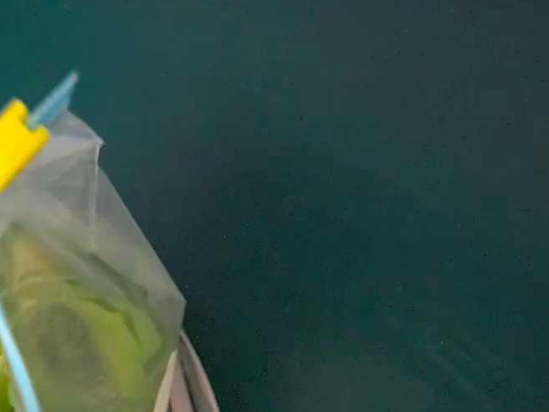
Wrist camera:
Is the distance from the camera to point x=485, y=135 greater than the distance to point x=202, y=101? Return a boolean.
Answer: False
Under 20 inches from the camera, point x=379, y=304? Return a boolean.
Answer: True
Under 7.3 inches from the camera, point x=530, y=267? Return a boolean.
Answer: False
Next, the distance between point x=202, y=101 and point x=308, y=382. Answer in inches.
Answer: 7.6
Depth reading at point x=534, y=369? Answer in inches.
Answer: 12.0
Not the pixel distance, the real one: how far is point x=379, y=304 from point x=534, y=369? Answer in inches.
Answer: 2.7
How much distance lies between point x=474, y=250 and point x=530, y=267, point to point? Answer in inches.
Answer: 0.9
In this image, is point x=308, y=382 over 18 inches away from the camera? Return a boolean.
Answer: False
